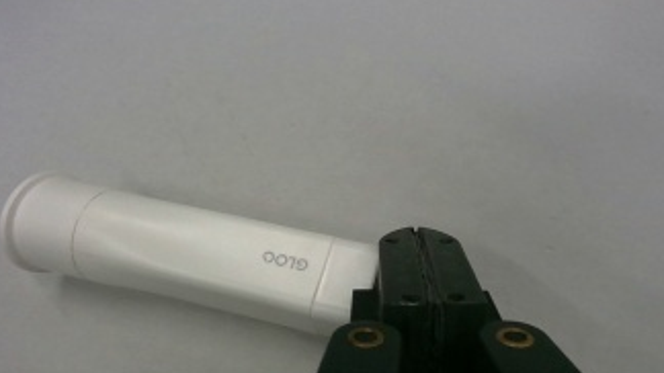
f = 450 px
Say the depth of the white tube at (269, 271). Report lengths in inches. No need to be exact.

4

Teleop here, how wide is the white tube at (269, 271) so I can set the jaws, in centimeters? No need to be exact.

2

